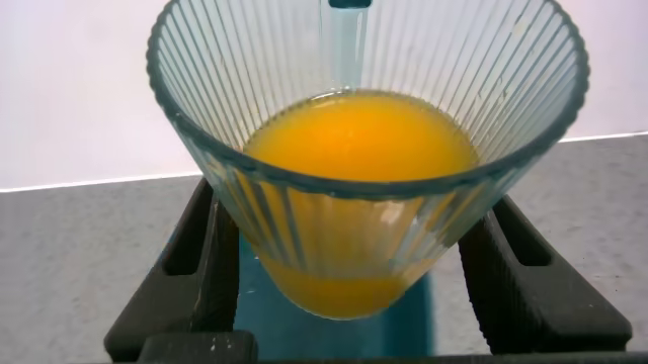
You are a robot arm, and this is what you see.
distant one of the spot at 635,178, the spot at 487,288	The spot at 635,178.
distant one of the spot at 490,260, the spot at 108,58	The spot at 108,58.
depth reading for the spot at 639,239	13 inches.
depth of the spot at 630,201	14 inches.
